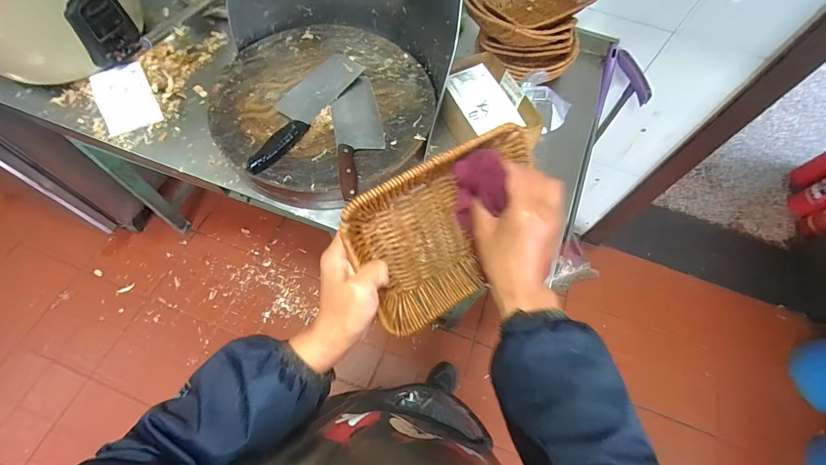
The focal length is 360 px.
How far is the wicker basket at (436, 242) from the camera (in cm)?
35.7
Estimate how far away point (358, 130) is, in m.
0.670
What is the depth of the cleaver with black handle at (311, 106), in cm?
69.2
